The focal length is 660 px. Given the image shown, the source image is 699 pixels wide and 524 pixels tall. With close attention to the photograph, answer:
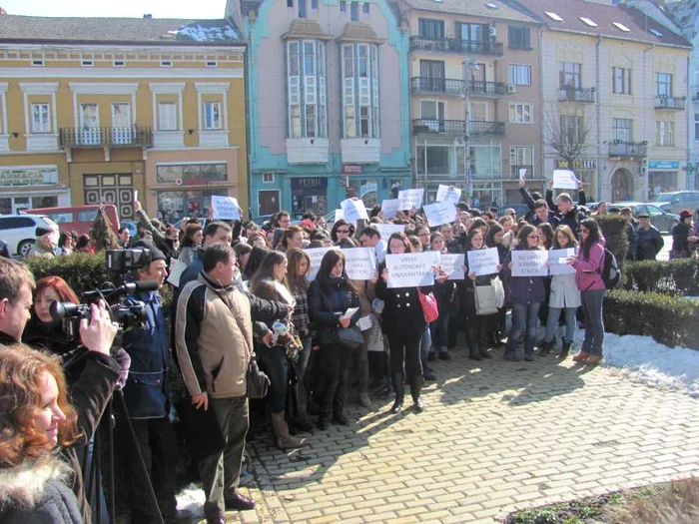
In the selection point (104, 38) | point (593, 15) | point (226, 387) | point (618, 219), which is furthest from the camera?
point (593, 15)

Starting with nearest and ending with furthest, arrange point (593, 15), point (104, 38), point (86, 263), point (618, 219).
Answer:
point (86, 263) → point (618, 219) → point (104, 38) → point (593, 15)

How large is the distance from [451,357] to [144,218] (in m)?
6.28

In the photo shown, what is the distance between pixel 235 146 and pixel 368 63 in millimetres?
9763

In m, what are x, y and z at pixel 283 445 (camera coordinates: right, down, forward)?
(-0.64, 1.77, 6.33)

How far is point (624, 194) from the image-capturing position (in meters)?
50.0

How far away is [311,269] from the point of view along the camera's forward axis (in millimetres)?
7656

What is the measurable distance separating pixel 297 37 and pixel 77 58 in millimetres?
12131

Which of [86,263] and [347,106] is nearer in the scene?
[86,263]

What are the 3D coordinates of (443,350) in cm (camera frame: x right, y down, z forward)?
(137, 129, 954)

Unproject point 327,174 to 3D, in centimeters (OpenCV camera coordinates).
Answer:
(-136, -532, 3972)

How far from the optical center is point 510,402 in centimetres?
748

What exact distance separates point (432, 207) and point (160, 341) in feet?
25.5

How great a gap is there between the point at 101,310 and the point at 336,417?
450cm

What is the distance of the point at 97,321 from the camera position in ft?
9.57

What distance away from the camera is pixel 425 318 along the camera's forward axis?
734 centimetres

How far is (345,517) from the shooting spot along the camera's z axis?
193 inches

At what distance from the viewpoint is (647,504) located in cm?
393

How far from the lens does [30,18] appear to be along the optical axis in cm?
3697

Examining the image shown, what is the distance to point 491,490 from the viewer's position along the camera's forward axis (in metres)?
5.21

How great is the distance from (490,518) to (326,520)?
120 centimetres

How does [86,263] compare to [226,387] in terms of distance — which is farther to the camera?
[86,263]

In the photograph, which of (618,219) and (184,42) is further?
(184,42)
